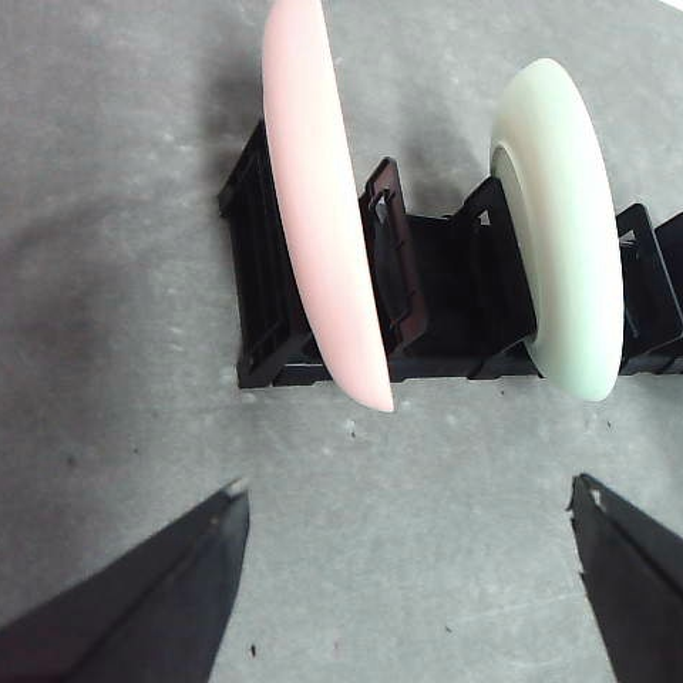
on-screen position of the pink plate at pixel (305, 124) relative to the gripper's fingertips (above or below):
above
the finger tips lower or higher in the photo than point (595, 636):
higher
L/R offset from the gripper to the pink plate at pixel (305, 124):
left: 38 mm
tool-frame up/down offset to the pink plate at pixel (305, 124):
up: 63 mm
